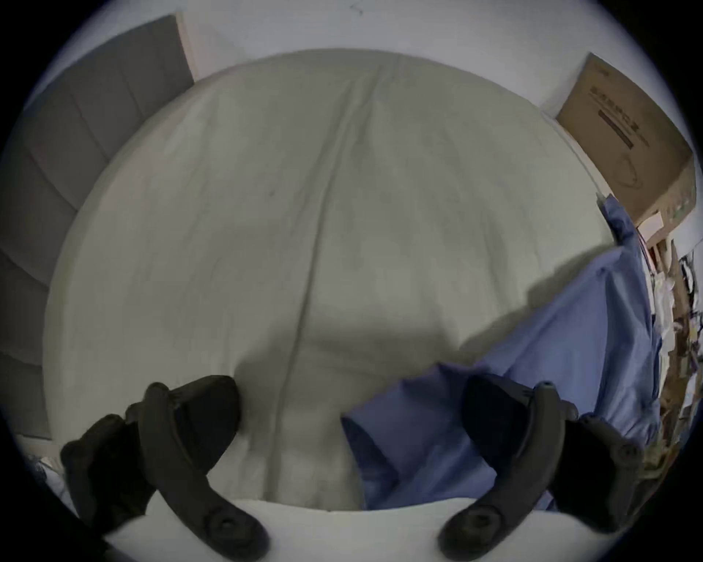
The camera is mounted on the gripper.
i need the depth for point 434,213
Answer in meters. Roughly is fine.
I'd say 0.10 m.

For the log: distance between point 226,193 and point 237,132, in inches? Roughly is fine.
They're about 3 in apart.

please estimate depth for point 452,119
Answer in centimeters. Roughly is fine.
I'd estimate 15 cm.

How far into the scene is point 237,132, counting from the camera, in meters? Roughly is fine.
Estimated at 0.14 m.

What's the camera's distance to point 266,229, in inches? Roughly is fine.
Maybe 4 in.

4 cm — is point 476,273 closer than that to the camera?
Nope

